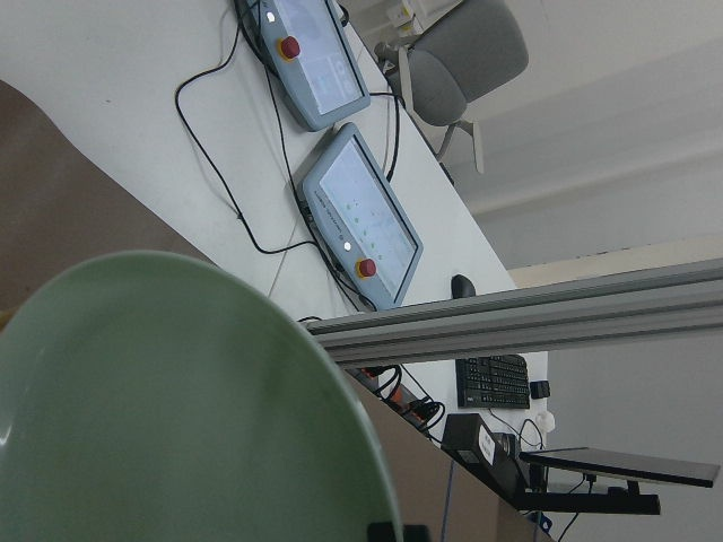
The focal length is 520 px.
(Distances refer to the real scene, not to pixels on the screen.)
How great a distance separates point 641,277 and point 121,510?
365 millimetres

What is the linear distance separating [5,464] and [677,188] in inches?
97.60

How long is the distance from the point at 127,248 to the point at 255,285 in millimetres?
267

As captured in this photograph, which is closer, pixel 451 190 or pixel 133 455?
pixel 133 455

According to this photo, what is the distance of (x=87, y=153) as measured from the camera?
0.537 metres

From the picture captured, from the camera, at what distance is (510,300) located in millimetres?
440

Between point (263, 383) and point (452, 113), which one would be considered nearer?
point (263, 383)

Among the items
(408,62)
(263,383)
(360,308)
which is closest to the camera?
(263,383)

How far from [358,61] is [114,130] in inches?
23.06

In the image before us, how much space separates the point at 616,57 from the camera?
2153 mm

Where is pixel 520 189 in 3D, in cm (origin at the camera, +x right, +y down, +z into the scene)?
(76.2, -40.5, 252.1)

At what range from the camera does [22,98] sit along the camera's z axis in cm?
39.2

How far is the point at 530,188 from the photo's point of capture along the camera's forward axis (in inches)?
97.63

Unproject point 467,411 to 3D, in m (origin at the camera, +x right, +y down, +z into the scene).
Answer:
(0.235, 0.308, 1.167)

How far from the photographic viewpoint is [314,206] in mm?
783

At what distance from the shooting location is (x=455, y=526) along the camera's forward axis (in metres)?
0.828

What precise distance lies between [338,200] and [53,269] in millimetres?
503

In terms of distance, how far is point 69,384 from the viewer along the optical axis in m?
0.213

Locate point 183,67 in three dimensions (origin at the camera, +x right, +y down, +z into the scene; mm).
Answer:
(-223, -259, 658)

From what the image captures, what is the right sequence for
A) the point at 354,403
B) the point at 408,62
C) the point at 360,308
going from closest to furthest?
the point at 354,403 → the point at 360,308 → the point at 408,62

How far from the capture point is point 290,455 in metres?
0.206

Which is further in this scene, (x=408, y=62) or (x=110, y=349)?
(x=408, y=62)

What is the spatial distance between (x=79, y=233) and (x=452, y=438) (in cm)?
82.6
